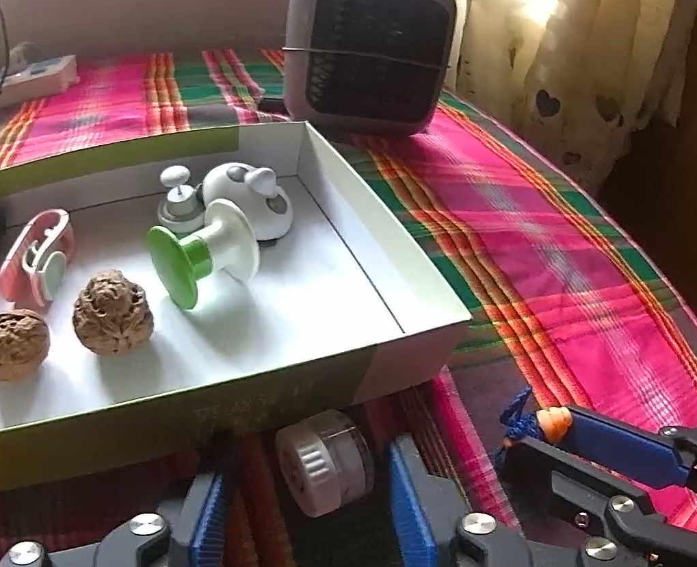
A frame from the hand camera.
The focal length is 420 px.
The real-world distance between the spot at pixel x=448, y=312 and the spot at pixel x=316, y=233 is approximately 8.5 centimeters.
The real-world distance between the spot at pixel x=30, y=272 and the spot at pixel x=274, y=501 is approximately 12.9 centimeters.
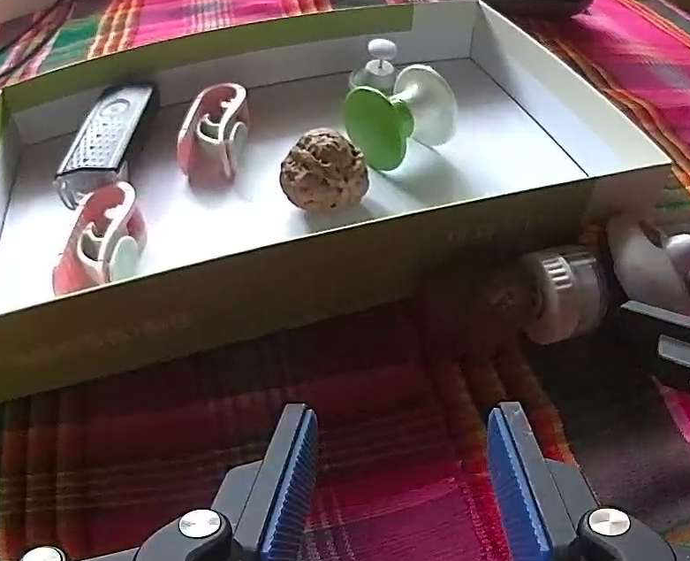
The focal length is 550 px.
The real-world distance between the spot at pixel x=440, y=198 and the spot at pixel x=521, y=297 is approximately 6.6 centimeters.
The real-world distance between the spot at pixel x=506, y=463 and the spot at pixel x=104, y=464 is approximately 10.3 centimeters.
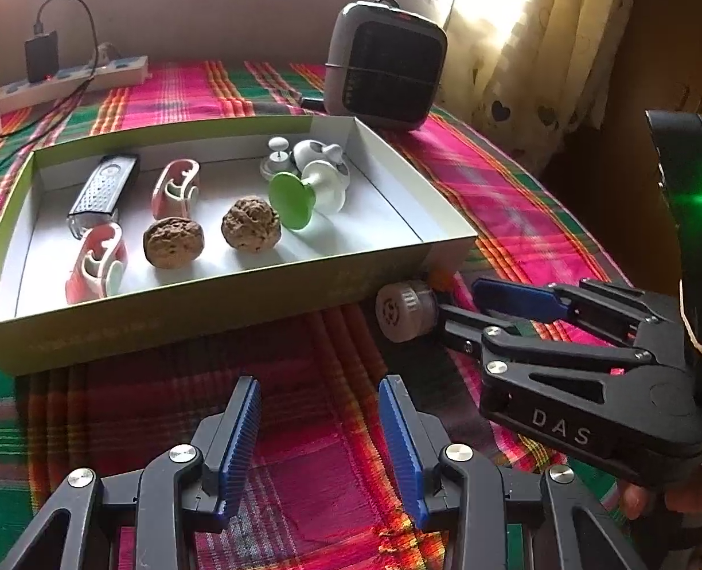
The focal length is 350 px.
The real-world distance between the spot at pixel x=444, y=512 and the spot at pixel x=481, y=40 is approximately 82.4 centimeters.
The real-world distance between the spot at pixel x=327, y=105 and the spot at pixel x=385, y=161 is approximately 13.5 centimeters.
